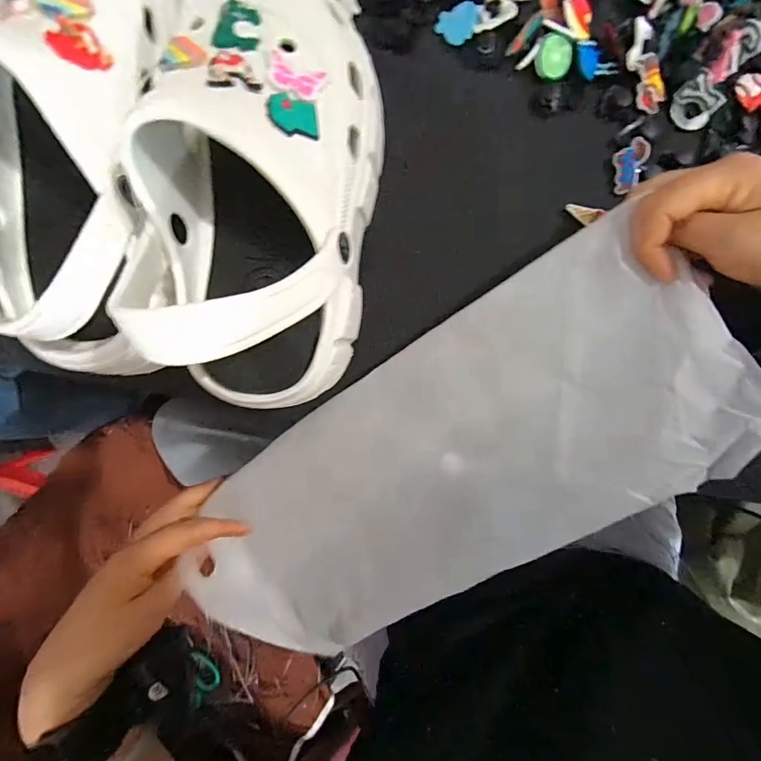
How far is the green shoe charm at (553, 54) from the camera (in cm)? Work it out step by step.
Endpoints: (553, 32), (553, 81)
Physical size ≈ 3.2 cm
Apparent size = 81 - 32 = 49 px
Focal length ≈ 420 px
Distance = focal length × physical size / apparent size = 420 × 3.2 / 49 = 27.4 cm
